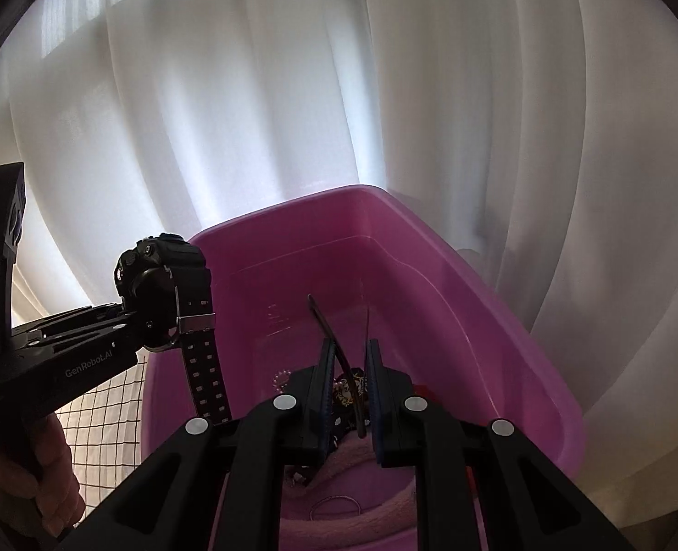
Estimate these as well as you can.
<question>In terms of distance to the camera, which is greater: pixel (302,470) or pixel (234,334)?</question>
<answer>Pixel (234,334).</answer>
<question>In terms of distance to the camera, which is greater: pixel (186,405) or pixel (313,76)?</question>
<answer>Pixel (313,76).</answer>
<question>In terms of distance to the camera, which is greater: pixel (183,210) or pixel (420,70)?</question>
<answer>Pixel (183,210).</answer>
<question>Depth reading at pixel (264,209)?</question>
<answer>33.2 cm.</answer>
